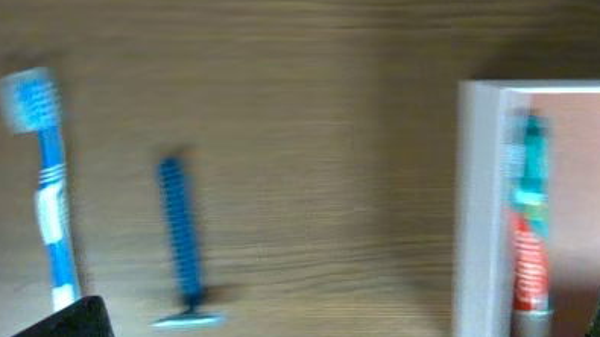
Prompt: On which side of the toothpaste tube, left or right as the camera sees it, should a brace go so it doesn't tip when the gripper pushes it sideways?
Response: right

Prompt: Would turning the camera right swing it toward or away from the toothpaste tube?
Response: toward

